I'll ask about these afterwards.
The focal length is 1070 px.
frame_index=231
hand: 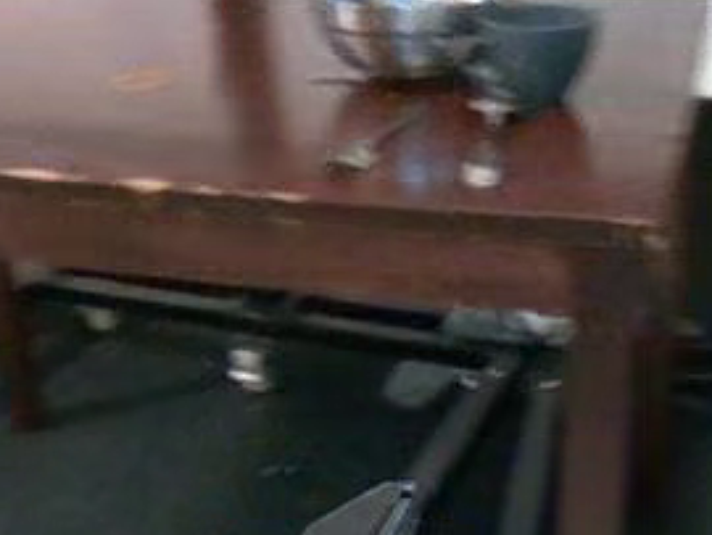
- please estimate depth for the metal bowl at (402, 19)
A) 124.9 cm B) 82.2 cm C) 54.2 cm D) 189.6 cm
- B)
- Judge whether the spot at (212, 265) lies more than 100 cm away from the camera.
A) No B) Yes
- A)
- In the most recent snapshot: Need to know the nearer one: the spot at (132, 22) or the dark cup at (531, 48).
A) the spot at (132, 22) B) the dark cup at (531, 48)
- B)
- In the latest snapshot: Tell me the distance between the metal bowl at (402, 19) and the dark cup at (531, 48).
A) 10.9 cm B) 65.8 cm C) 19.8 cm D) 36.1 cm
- A)
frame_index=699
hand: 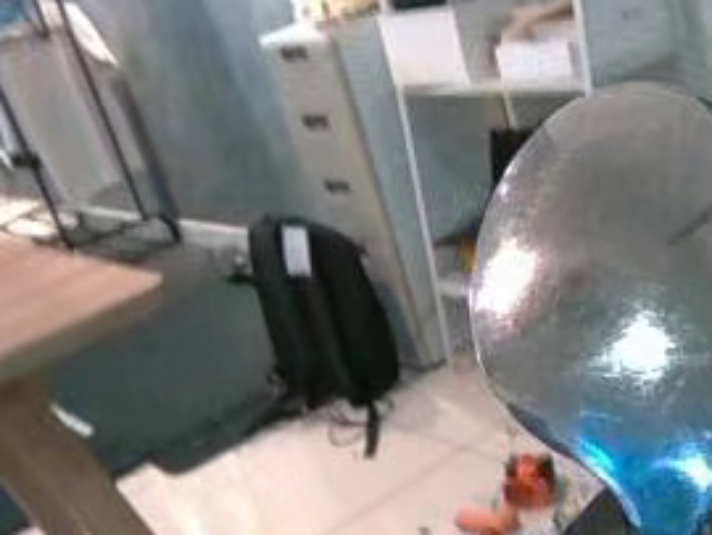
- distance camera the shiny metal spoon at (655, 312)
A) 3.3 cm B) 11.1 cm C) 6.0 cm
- B)
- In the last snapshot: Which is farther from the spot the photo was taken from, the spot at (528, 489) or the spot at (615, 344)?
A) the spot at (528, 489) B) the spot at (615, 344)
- A)
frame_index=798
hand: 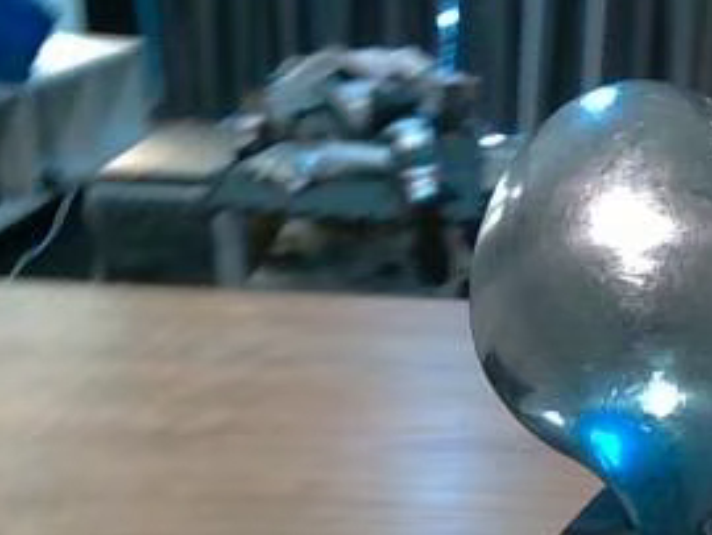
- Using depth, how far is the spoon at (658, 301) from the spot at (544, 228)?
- 1.9 cm.
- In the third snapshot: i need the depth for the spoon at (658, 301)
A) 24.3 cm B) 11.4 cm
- B)
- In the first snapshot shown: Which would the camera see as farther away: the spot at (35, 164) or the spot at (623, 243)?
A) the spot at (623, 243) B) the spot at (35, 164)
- B)
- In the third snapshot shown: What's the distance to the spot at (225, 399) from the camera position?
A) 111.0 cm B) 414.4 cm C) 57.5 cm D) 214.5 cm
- C)
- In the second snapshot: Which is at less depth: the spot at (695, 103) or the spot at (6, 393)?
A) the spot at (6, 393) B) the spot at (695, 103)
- B)
